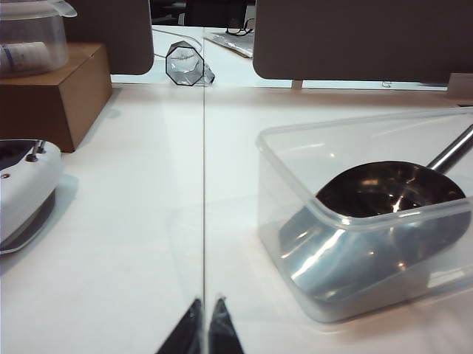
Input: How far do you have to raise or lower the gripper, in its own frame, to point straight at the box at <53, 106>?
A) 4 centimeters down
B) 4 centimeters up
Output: A)
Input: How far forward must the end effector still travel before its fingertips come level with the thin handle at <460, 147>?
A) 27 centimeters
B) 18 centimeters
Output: A)
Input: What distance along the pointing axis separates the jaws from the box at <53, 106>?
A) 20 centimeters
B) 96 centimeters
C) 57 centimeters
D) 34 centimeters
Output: D)
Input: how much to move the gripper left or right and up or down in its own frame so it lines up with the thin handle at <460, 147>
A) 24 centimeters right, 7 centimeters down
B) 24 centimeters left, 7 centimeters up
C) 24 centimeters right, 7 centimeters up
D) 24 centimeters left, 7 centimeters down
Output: A)
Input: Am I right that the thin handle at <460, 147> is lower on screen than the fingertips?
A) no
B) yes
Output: A)
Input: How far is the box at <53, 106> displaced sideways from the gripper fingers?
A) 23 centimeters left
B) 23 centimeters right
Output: A)
